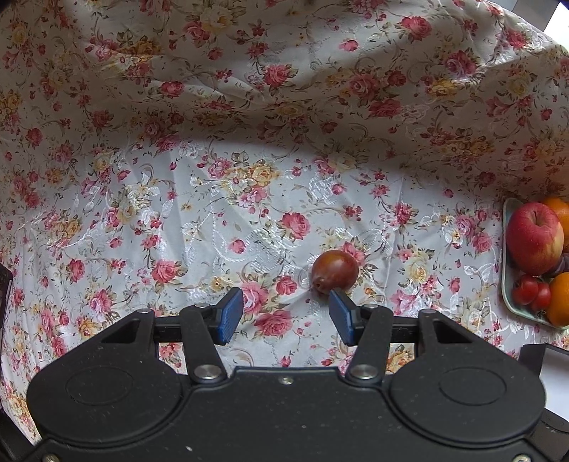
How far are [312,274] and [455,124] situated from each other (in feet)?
0.653

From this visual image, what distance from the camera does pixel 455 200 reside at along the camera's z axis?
0.255 m

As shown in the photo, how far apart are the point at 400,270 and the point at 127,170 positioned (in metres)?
0.305

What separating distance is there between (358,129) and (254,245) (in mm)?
157

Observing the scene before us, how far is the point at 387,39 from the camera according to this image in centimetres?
16.2

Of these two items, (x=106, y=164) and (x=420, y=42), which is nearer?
(x=420, y=42)

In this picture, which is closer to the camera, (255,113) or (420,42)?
(420,42)

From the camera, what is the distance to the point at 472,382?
0.047 m

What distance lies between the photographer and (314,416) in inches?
1.81

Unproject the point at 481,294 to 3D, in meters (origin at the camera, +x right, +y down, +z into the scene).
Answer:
(0.203, 0.066, 0.217)

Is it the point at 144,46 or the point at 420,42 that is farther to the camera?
the point at 144,46

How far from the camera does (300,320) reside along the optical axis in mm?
209

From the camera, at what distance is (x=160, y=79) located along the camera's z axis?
217mm

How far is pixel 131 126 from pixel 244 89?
0.156 meters

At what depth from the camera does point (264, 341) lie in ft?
0.663

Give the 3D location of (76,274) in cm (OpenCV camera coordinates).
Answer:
(-22.3, 4.6, 21.3)

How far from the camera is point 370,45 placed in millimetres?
169

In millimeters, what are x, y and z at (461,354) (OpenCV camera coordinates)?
(51, 36, 59)

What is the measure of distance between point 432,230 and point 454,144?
0.096 metres

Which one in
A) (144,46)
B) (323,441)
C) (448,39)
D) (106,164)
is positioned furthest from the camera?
(106,164)

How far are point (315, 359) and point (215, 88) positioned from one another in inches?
10.29

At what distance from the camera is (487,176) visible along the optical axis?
246 mm

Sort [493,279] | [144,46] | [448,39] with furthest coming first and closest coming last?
[493,279] → [144,46] → [448,39]
